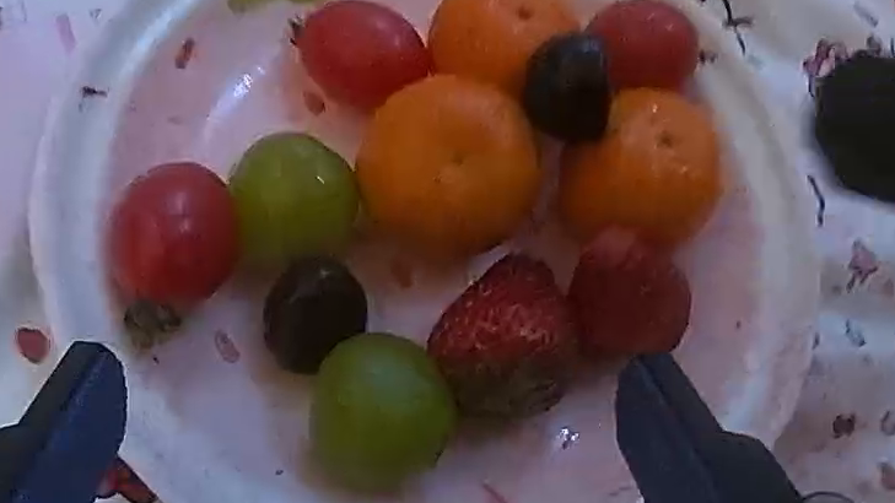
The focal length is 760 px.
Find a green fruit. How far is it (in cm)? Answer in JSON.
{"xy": [378, 411], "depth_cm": 14.8}
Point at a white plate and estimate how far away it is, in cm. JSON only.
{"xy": [70, 155], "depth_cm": 16.9}
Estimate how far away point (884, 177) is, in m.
0.081
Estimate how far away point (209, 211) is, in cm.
16.0
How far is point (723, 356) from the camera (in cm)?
17.3
